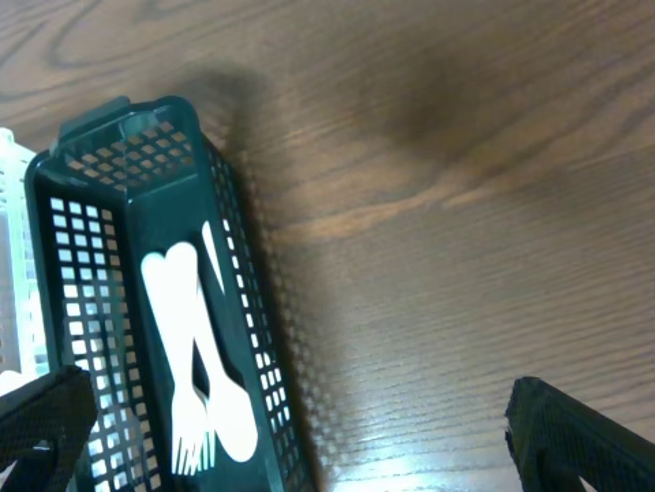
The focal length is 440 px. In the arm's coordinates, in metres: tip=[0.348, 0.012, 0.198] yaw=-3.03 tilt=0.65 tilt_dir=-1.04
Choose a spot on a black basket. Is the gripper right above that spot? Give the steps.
Black basket: at (130, 183)
Where the gripper would land: (391, 344)
Offset right in the picture ≈ -0.187 m
Offset up in the picture ≈ 0.116 m
Picture right, in the arm's axes = (cos(yaw), sin(yaw)) = (cos(-3.03), sin(-3.03)) = (-0.994, -0.111)
Picture up, in the arm's axes = (-sin(yaw), cos(yaw)) = (0.111, -0.994)
Move = offset right · picture right + offset up · picture up = -0.187 · (-0.994, -0.111) + 0.116 · (0.111, -0.994) = (0.199, -0.095) m
Goal = tip + move = (0.348, 0.012) + (0.199, -0.095) = (0.547, -0.083) m
Distance to move = √(0.199² + (-0.095)²) = 0.221 m
Lined up (within 0.02 m)? 0.221 ≥ 0.02, so no
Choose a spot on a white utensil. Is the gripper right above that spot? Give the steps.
White utensil: at (169, 272)
Where the gripper would land: (391, 344)
Offset right in the picture ≈ -0.157 m
Offset up in the picture ≈ 0.050 m
Picture right, in the arm's axes = (cos(yaw), sin(yaw)) = (cos(-3.03), sin(-3.03)) = (-0.994, -0.111)
Picture up, in the arm's axes = (-sin(yaw), cos(yaw)) = (0.111, -0.994)
Move = offset right · picture right + offset up · picture up = -0.157 · (-0.994, -0.111) + 0.050 · (0.111, -0.994) = (0.162, -0.032) m
Goal = tip + move = (0.348, 0.012) + (0.162, -0.032) = (0.510, -0.020) m
Distance to move = √(0.162² + (-0.032)²) = 0.165 m
Lined up (within 0.02 m)? 0.165 ≥ 0.02, so no
